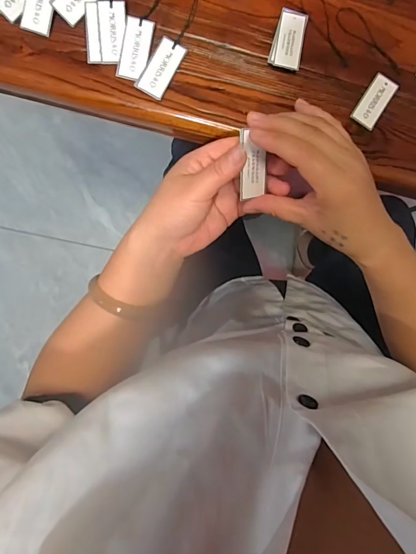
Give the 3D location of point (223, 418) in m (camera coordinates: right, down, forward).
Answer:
(0.010, 0.080, 0.242)

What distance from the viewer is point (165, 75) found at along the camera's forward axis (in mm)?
349

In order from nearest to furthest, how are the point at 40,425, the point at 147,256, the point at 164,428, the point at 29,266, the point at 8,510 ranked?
1. the point at 8,510
2. the point at 164,428
3. the point at 40,425
4. the point at 147,256
5. the point at 29,266

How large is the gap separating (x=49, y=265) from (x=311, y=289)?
2.627 ft

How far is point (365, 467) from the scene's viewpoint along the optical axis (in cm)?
19.8

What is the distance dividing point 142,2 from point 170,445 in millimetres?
371

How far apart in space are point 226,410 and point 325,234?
14.7cm

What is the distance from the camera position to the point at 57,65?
348 mm

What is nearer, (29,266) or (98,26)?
(98,26)

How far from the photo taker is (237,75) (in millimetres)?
356

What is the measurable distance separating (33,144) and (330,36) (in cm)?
93.0

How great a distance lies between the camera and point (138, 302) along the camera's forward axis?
0.341 meters

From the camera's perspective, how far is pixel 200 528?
0.200 meters

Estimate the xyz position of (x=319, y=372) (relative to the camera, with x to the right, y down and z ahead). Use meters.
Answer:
(0.075, 0.062, 0.266)

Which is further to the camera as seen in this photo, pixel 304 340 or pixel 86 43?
pixel 86 43

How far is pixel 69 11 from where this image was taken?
340mm

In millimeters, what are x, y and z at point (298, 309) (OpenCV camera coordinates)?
(96, 31, 409)

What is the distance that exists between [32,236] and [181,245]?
84.2 centimetres

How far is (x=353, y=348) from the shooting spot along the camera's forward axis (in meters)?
0.296

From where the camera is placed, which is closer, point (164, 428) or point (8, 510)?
point (8, 510)

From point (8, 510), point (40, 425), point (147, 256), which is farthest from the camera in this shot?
point (147, 256)

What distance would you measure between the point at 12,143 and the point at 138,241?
3.068 ft

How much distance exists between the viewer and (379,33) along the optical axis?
0.355 m
